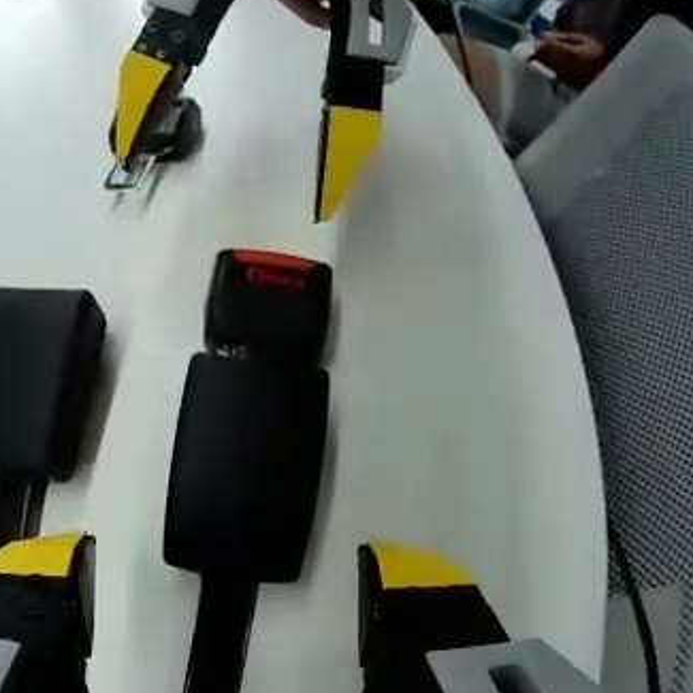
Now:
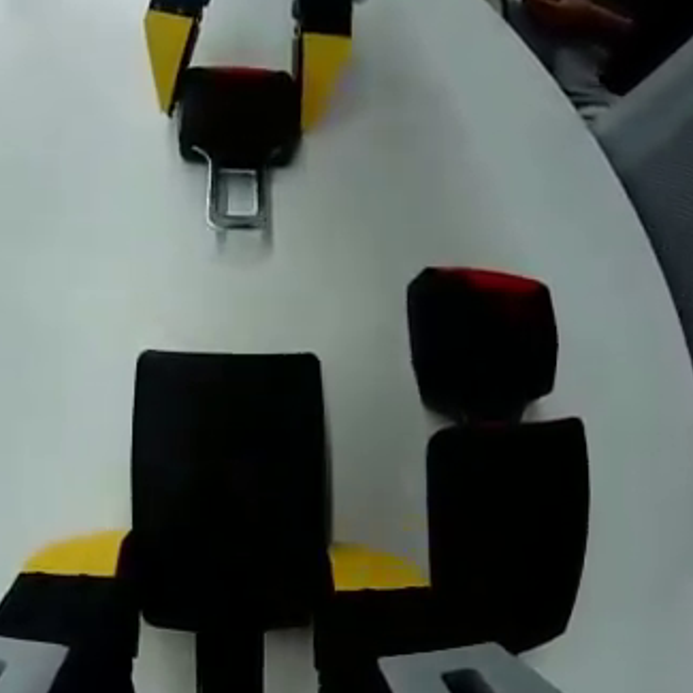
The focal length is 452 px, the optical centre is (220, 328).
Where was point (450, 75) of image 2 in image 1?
hidden
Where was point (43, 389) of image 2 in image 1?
out of view
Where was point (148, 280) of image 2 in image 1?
[52, 232]
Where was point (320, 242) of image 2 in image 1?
[183, 215]
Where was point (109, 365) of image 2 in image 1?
[9, 282]
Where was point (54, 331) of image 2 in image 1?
out of view
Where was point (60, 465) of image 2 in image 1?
out of view
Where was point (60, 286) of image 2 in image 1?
out of view
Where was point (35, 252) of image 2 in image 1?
out of view
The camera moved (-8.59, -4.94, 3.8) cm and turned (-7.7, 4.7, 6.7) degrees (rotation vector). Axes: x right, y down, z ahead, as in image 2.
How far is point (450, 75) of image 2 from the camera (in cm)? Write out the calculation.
Same point in image 1: hidden, so can't triangulate
Estimated depth ≈ 23.4 cm
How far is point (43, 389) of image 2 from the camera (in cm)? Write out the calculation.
Same point in image 1: out of view, so can't triangulate
Estimated depth ≈ 15.0 cm
